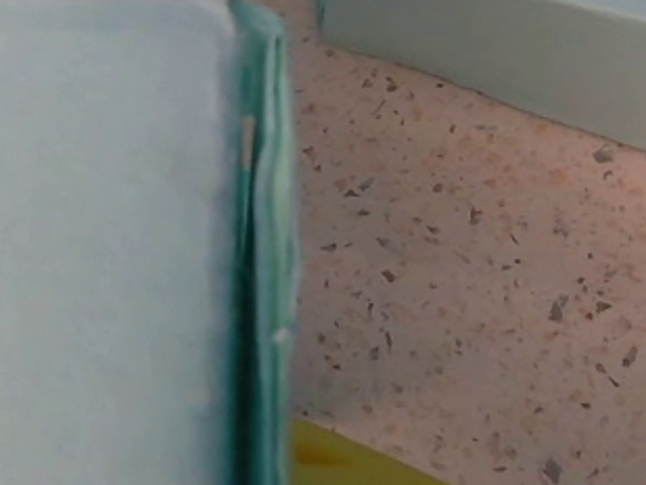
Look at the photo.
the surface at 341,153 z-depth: 0.186 meters.
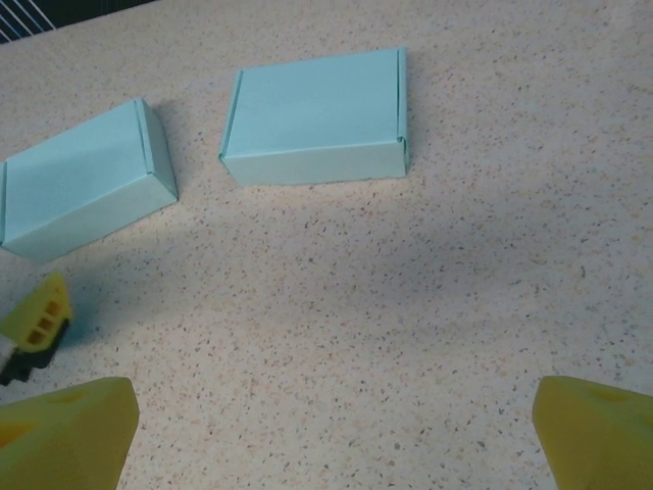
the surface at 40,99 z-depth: 0.491 meters.
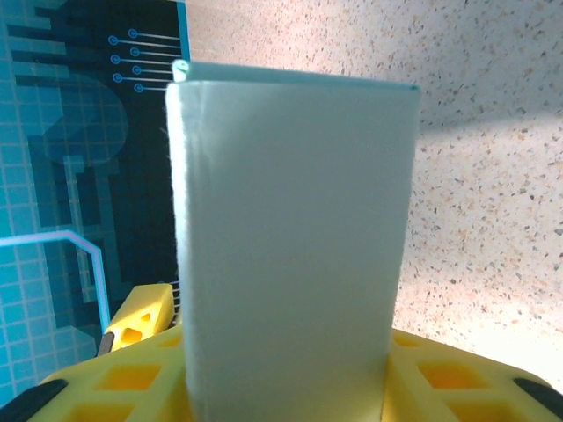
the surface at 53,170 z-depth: 0.658 meters.
